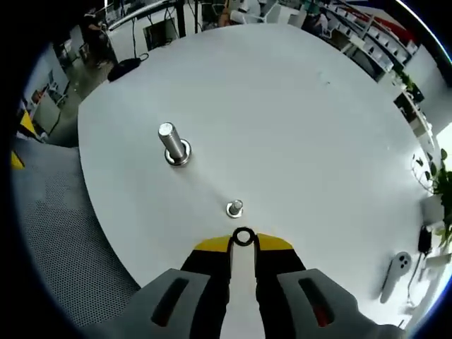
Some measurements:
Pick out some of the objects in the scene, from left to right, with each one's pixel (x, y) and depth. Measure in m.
1. large metal bolt: [178, 151], 0.166 m
2. large metal bolt: [234, 208], 0.169 m

